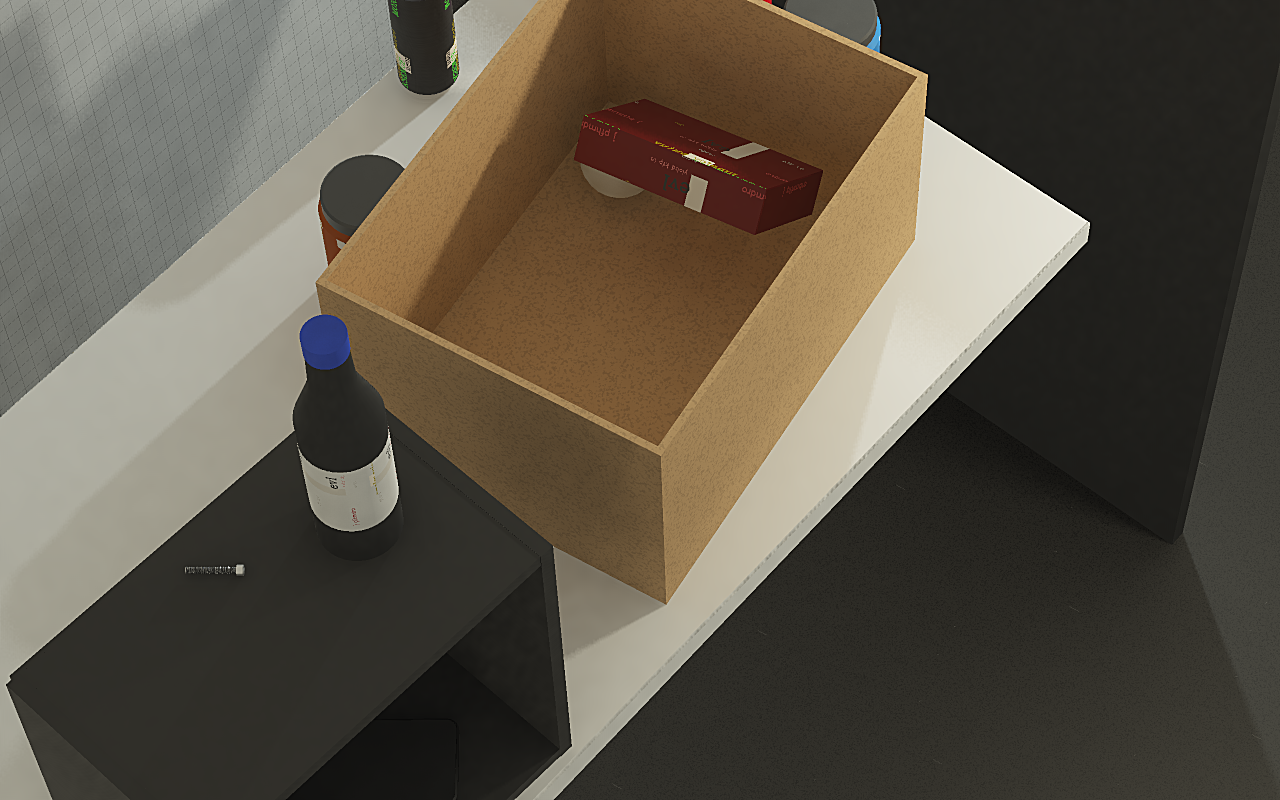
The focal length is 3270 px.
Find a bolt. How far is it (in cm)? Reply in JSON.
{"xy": [217, 570], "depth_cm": 220.4}
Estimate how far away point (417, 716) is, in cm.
247.2
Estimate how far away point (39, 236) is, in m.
3.055
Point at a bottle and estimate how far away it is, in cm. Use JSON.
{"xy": [345, 448], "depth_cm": 209.3}
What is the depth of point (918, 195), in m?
2.736
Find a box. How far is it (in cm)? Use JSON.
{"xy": [698, 165], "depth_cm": 255.4}
